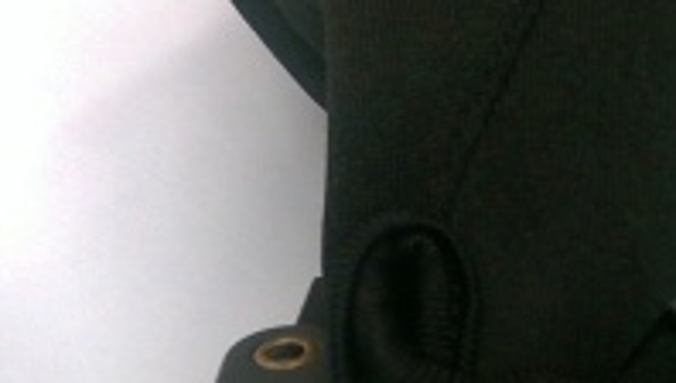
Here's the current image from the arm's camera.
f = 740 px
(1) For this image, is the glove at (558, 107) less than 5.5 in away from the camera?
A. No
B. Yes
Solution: B
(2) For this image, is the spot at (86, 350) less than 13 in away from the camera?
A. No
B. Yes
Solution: B
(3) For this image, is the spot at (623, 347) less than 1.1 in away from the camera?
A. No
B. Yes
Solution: A
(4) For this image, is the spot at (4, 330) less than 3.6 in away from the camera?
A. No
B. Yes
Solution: A
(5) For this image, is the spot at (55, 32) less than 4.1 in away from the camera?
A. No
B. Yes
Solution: A
